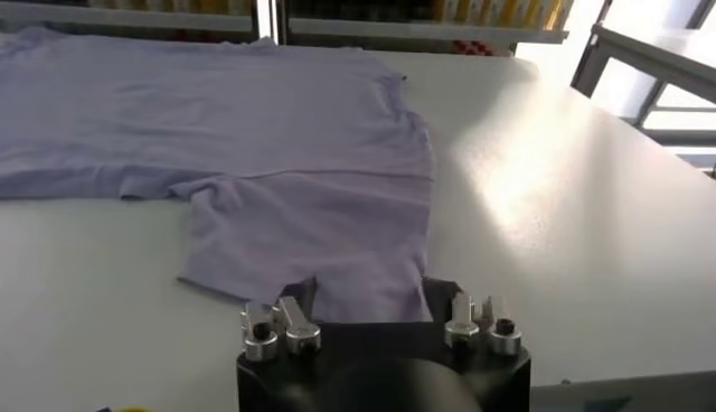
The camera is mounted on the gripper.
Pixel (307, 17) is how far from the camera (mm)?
1050mm or so.

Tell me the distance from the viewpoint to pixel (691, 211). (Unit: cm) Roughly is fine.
30cm.

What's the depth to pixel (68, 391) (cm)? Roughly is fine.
It's roughly 16cm from the lens.

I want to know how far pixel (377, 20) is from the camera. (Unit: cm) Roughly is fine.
Roughly 109cm.

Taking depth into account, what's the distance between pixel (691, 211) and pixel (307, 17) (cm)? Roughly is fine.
That's roughly 102cm.

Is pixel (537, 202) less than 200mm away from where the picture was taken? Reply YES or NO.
NO

